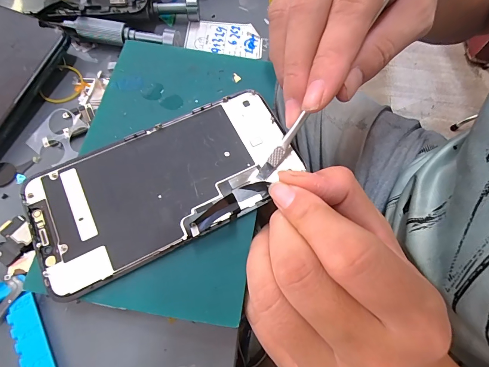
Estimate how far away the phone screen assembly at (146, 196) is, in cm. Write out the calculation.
Edge pixels: (34, 249), (282, 129)
Real span ≈ 14.9 cm
Span in the image = √((282 - 34)² + (249 - 129)²) = 276 px
Focal length ≈ 290 px
Depth = focal length · real span / span in the image = 290 · 14.9 / 276 = 15.7 cm
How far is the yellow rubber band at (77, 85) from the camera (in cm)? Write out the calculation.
Edge pixels: (45, 101), (77, 69)
Real span ≈ 3.2 cm
Span in the image = √((77 - 45)² + (101 - 69)²) = 45 px
Depth = focal length · real span / span in the image = 290 · 3.2 / 45 = 20.6 cm
